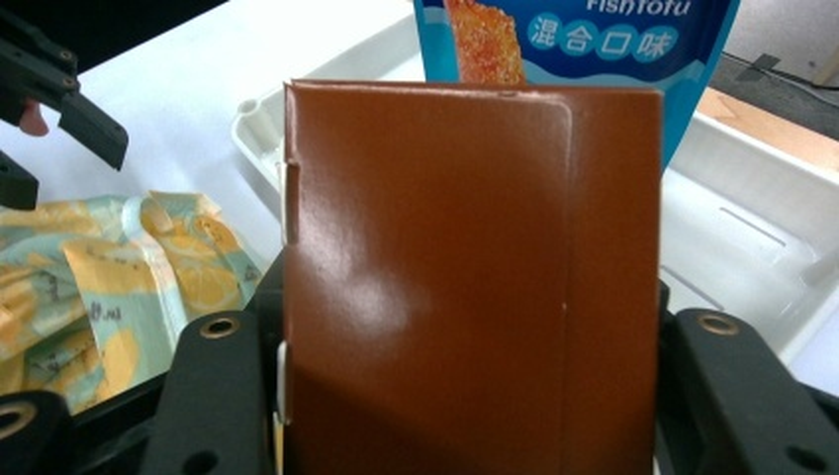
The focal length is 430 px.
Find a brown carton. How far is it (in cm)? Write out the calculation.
Pixel: (466, 278)
Edges: (286, 276), (658, 280)
Span in the image = √((658 - 286)² + (280 - 276)²) = 372 px
True span ≈ 5.8 cm
Distance from the camera = focal length × true span / span in the image = 430 × 5.8 / 372 = 6.7 cm
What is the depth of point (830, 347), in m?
0.197
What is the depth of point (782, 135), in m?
0.291
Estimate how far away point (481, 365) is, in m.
0.067
